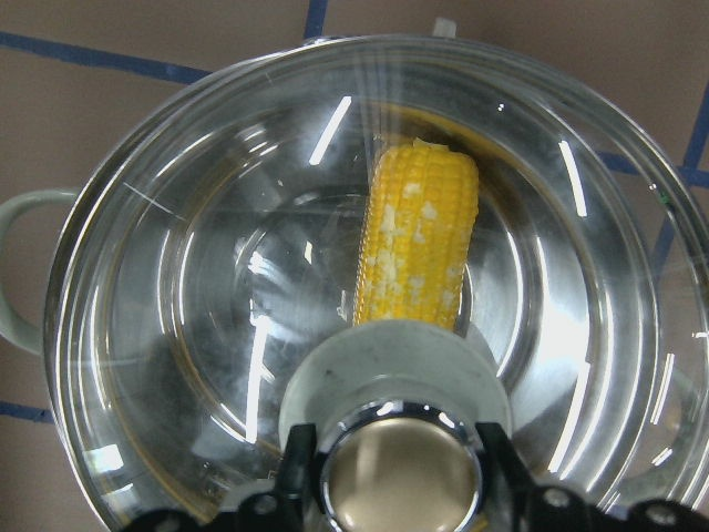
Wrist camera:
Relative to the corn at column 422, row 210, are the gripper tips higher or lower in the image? lower
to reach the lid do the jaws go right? no
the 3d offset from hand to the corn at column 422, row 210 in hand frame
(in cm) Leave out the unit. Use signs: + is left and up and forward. -1.6, 7.7, 7.2
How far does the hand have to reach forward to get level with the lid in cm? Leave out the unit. 12.0
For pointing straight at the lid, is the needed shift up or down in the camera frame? up
